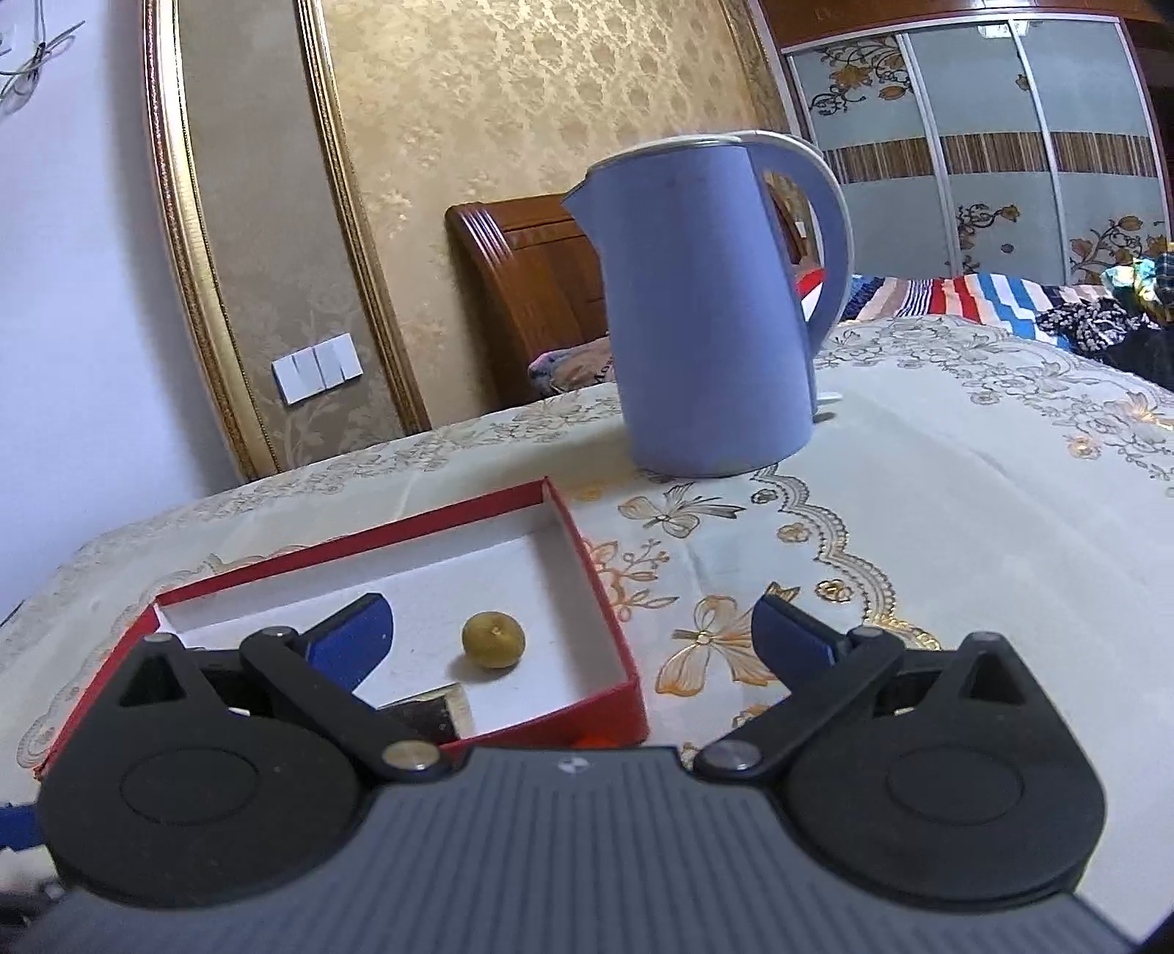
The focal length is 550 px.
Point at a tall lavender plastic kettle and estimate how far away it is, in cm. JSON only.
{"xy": [708, 309], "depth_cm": 34.3}
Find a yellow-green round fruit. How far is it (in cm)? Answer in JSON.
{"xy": [493, 641], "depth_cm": 23.3}
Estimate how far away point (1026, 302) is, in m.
1.239
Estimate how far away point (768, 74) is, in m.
2.272
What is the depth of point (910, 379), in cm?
43.9
